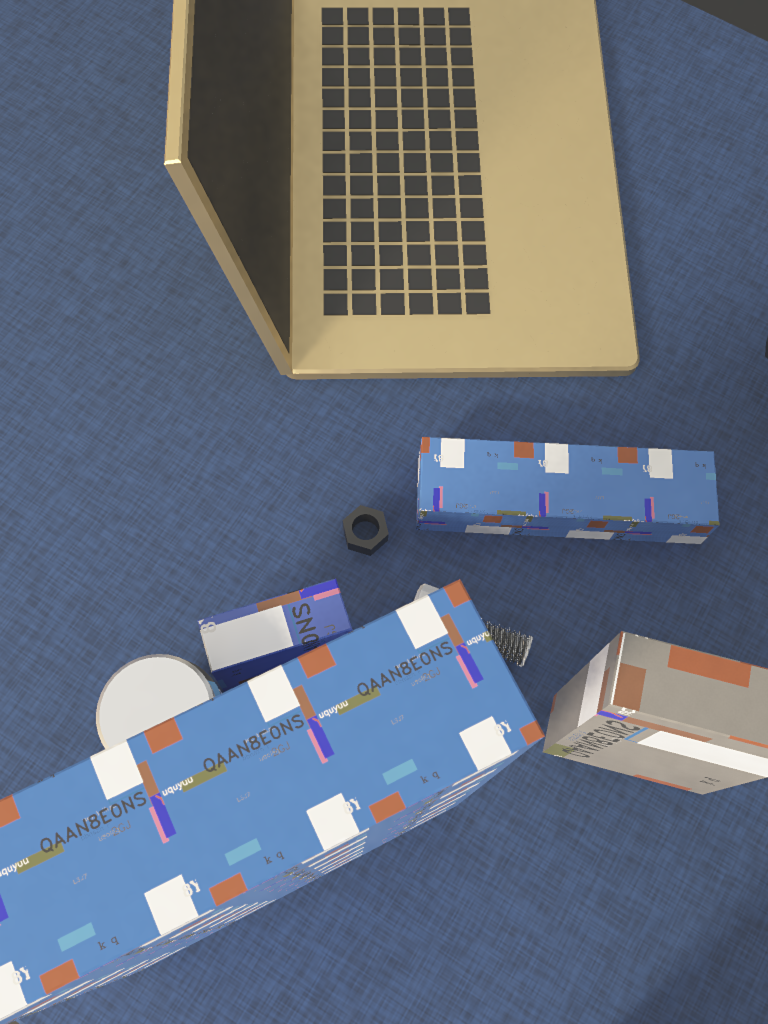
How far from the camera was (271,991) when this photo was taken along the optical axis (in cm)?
55.7

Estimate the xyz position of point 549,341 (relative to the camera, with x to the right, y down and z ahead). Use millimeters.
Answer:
(109, -113, 684)

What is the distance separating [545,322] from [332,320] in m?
0.142

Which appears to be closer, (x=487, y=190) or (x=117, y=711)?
(x=117, y=711)

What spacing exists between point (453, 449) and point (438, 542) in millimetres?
60

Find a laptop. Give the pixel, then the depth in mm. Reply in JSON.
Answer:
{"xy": [407, 183], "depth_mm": 723}

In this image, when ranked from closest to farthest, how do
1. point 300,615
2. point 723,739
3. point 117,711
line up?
point 723,739 → point 117,711 → point 300,615

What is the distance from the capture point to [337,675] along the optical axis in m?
0.321

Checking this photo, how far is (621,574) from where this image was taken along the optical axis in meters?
0.643

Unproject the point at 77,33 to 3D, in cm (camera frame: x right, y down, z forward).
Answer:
(-23.0, -35.9, 77.6)

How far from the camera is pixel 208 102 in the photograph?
52.6cm

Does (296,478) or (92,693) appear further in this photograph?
(296,478)

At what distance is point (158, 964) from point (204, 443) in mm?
308

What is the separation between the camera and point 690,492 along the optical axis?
62.3 centimetres

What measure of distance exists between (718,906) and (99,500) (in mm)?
437

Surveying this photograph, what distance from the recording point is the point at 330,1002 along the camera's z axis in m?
0.556

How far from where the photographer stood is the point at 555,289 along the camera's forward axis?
69.8 cm

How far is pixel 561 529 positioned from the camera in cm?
63.6
